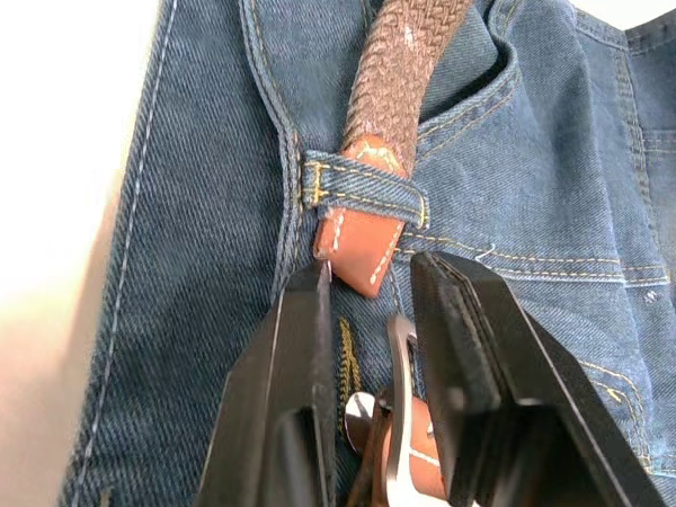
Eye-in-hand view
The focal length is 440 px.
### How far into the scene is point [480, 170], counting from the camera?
Around 0.144 meters

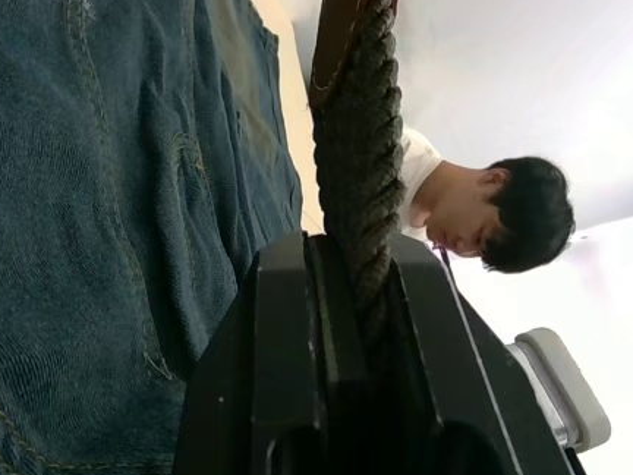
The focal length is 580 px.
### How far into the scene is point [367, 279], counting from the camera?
Around 0.072 meters

